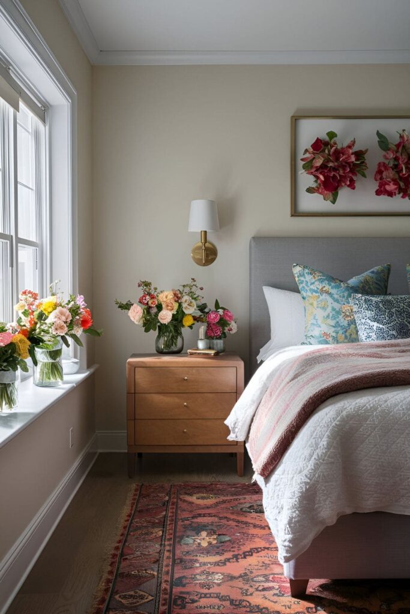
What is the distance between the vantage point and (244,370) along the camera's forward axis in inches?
124

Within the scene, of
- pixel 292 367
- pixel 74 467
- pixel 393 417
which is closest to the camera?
pixel 393 417

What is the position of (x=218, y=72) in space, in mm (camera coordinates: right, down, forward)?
(87, -1546, 3541)

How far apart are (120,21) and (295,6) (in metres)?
0.99

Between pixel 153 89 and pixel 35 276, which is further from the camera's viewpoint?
pixel 153 89

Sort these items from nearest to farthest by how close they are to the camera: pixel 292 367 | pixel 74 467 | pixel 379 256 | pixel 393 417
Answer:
pixel 393 417
pixel 292 367
pixel 74 467
pixel 379 256

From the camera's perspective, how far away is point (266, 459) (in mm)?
1796

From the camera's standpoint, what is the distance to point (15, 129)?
7.97 ft

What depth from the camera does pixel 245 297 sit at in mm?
3590

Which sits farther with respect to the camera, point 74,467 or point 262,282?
point 262,282

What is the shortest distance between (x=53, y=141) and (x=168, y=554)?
221 cm

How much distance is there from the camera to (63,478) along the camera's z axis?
8.64 ft

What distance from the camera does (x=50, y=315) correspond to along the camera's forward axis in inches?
89.7

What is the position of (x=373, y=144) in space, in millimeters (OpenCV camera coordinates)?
(1112, -1071, 3539)

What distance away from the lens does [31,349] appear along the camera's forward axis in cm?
208

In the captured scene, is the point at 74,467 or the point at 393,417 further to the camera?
the point at 74,467

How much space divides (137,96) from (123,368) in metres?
1.80

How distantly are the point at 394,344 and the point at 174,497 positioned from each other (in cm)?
133

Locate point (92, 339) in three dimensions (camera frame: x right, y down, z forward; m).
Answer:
(-0.74, 0.21, 3.52)

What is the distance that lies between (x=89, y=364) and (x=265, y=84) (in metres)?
2.16

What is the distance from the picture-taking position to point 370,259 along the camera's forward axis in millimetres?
3461

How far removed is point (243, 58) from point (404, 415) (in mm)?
2724

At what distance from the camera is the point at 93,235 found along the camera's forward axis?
3.57 meters
